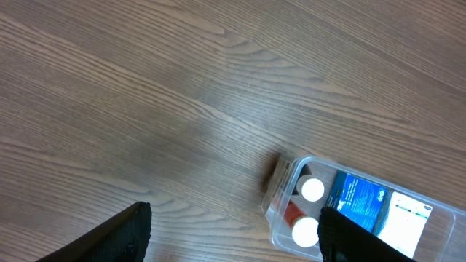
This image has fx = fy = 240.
### Relative to the TCP, is the blue box at pixel [357, 197] off to the right? Yes or no?
Yes.

### Along the approach axis only, how far from the fingertips to the white cap at pixel [304, 236]? Tell me briefly.
4.7 in in the pointing direction.

### Left/right offset of the white cap at pixel [304, 236] with respect to the end effector? Tell me briefly.
3.2 in to the right.

### How much do I need to move up or down, in my own frame, to center the gripper on the white cap at pixel [304, 236]? Tell me briefly.
Moving 6.1 in down aligns it.

### Compute the distance along the gripper's forward axis from the finger tips to the blue box at pixel [357, 197]. Tell me briefly.
About 9.3 in along the axis.

